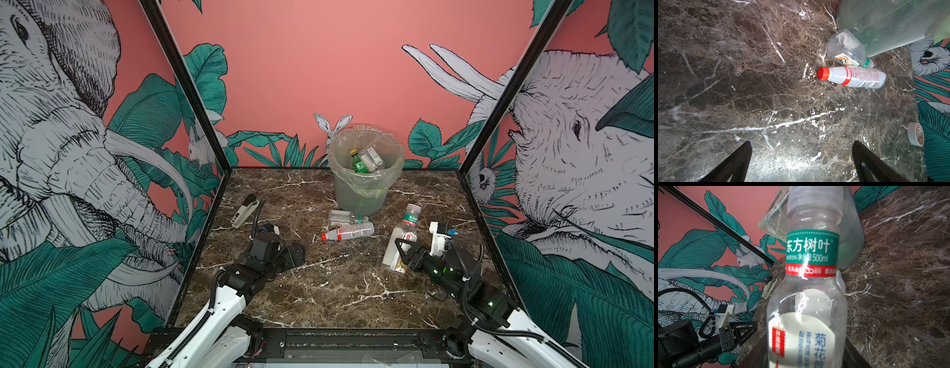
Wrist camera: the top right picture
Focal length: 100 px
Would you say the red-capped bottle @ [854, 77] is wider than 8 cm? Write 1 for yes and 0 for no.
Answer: 0
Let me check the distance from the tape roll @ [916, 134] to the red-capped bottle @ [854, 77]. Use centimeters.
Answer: around 44.0 cm
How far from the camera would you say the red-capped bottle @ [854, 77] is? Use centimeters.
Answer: around 25.5 cm
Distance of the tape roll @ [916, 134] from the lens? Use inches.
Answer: around 16.8 in
